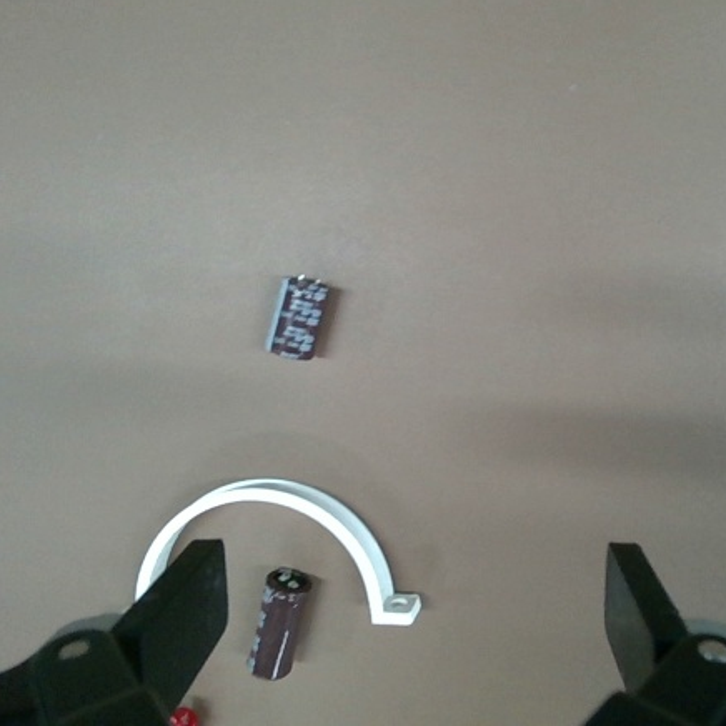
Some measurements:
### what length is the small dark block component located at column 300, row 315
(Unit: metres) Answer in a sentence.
The length of the small dark block component located at column 300, row 315 is about 0.050 metres.

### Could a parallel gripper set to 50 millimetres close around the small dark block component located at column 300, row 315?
Yes.

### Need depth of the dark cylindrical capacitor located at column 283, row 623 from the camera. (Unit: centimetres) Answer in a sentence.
The range from the camera to the dark cylindrical capacitor located at column 283, row 623 is 40.1 centimetres.

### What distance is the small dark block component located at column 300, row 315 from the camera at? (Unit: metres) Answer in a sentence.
The camera is separated from the small dark block component located at column 300, row 315 by 0.385 metres.

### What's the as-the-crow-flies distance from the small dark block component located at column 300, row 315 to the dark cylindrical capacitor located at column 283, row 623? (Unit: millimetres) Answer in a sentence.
The actual distance between the small dark block component located at column 300, row 315 and the dark cylindrical capacitor located at column 283, row 623 is close to 193 millimetres.

